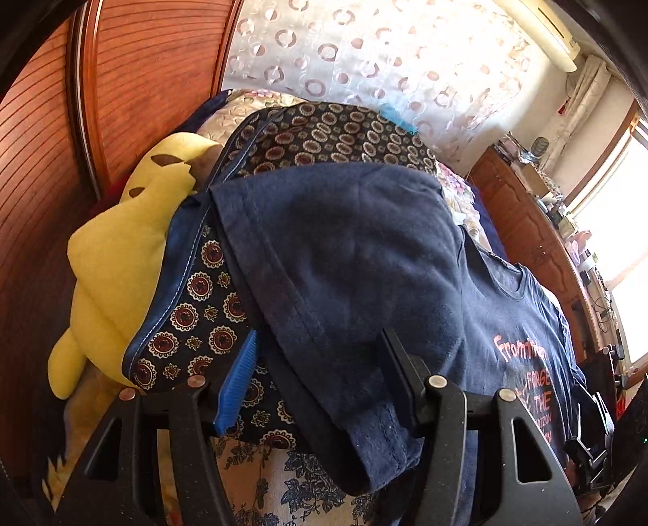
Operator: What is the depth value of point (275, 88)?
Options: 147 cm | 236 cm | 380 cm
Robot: 147 cm
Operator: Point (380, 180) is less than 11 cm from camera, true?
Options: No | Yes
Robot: No
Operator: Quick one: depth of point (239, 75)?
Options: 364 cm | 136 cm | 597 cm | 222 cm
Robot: 136 cm
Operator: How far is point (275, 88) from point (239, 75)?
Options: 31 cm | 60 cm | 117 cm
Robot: 31 cm
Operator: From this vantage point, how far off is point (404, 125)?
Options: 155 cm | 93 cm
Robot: 155 cm
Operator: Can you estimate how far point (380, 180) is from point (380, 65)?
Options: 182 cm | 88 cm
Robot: 182 cm
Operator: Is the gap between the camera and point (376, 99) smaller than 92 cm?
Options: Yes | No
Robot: No
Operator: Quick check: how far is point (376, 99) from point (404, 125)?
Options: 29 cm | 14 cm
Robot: 29 cm
